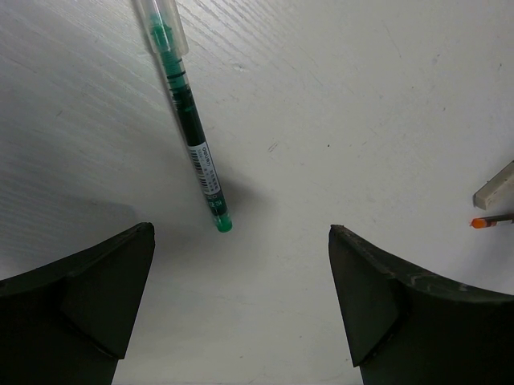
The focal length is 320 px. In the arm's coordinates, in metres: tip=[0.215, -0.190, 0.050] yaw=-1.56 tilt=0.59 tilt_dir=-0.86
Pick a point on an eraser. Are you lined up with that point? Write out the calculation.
Eraser: pixel (498, 187)
Spot straight below the gripper: (216, 200)
Error right in the picture ≈ 0.273 m
Error up in the picture ≈ -0.051 m (as if seen from straight overhead; perspective puts the point's pixel above the landing spot)
Picture right, in the arm's axes = (cos(yaw), sin(yaw)) = (cos(-1.56), sin(-1.56)) = (0.011, -1.000)
Picture up, in the arm's axes = (-sin(yaw), cos(yaw)) = (1.000, 0.011)
Move = error right × picture right + error up × picture up = 0.273 × (0.011, -1.000) + (-0.051) × (1.000, 0.011) = (-0.048, -0.274) m
Goal = tip + move = (0.215, -0.190) + (-0.048, -0.274) = (0.167, -0.464) m
Length of the move = √((-0.048)² + (-0.274)²) = 0.278 m
Lined up (within 0.02 m)? 0.278 ≥ 0.02, so no
